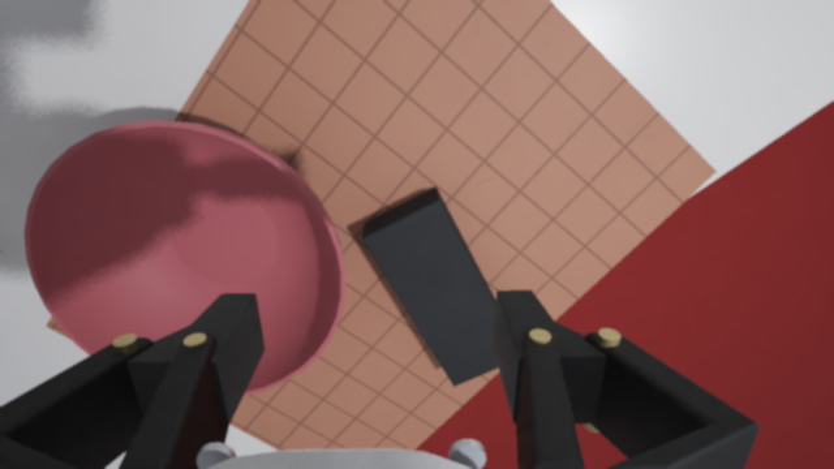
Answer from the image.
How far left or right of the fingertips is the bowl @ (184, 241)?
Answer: For the bowl @ (184, 241): 15.7 cm left.
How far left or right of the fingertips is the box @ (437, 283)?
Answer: For the box @ (437, 283): 2.7 cm right.
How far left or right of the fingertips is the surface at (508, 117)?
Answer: For the surface at (508, 117): 7.5 cm right.
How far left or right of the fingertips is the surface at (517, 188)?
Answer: For the surface at (517, 188): 8.6 cm right.
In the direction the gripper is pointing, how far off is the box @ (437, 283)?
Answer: I'd say 18.3 cm.
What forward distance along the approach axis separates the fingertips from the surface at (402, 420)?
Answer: That'd be 21.3 cm.
